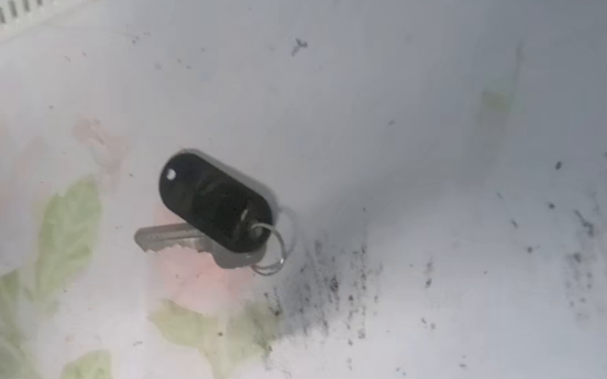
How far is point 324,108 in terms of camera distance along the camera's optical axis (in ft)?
0.577

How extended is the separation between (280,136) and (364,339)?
0.242 feet

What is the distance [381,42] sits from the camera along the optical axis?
0.575 feet

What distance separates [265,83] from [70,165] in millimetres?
87

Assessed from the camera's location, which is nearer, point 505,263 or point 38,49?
point 505,263

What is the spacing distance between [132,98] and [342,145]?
3.30 inches

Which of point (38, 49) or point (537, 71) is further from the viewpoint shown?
point (38, 49)

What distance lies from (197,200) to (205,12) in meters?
0.065

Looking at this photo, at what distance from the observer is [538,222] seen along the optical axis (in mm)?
166

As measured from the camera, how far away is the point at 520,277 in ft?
0.543

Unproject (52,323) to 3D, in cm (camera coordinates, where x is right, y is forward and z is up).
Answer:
(-11.1, 18.2, -5.5)

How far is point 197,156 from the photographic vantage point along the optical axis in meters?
0.178

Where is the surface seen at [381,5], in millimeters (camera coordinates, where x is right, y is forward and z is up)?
(22, 176, 54)

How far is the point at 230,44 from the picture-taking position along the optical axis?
0.181 metres

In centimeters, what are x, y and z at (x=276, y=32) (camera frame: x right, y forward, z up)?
(-1.2, 17.9, 5.1)

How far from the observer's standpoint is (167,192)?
0.582 ft

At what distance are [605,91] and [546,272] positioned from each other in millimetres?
51

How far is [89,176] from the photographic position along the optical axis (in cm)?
18.5

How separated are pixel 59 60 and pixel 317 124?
0.112 meters

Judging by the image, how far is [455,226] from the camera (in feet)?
0.553
